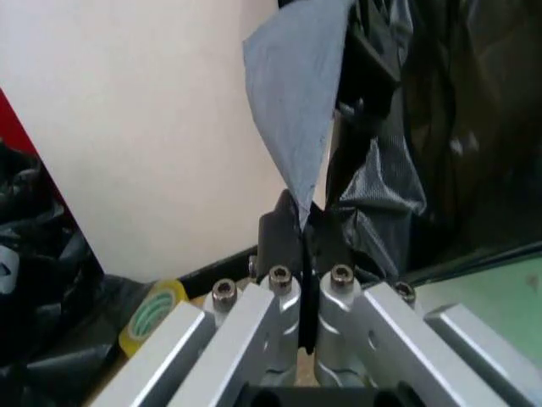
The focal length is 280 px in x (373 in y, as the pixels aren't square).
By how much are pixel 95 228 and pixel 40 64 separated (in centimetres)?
23.9

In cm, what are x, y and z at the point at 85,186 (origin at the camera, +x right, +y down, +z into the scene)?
(-36.1, -3.0, 53.1)

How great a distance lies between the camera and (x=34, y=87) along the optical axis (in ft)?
1.518

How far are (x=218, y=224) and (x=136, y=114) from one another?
221 millimetres

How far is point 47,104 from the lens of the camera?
47.4cm

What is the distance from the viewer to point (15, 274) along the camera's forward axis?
0.508 meters

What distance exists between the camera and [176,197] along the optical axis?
0.557 meters

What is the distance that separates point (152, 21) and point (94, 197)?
0.922ft

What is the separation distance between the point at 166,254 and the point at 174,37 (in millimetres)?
332

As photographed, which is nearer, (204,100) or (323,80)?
(323,80)

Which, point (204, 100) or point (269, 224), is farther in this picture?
point (204, 100)

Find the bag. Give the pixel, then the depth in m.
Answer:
(292, 109), 0.109 m

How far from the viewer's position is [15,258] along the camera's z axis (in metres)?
0.513

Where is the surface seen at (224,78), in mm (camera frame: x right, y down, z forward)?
(-82, -170, 487)

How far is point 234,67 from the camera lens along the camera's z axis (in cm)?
48.2

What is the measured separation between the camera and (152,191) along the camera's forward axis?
1.798 ft

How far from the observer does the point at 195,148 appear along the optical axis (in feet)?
1.728

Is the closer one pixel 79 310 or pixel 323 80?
pixel 323 80
